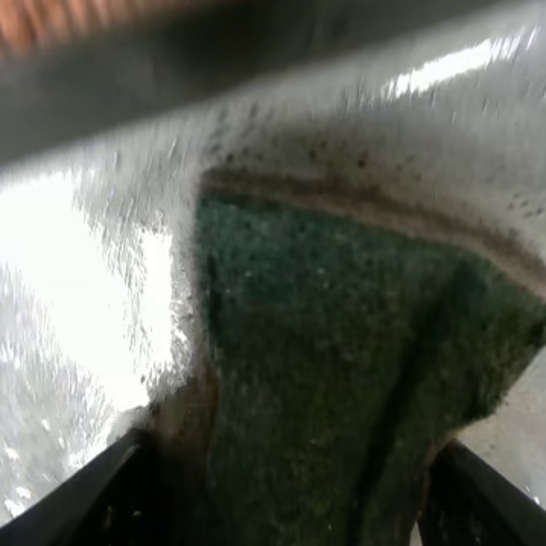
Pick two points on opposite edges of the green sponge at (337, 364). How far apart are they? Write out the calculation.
Physical size ~ 5.2 cm
Opposite edges: (211, 359), (518, 373)
Apparent size = sqrt((518 - 211)**2 + (373 - 359)**2) = 307 px
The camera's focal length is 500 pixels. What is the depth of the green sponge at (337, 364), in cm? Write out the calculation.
Distance = focal length * physical size / apparent size = 500 * 5.2 / 307 = 8.5 cm
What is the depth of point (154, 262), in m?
0.081
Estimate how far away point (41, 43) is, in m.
0.079
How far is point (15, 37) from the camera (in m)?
0.079
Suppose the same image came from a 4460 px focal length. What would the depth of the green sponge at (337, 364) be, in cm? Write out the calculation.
Distance = focal length * physical size / apparent size = 4460 * 5.2 / 307 = 75.5 cm
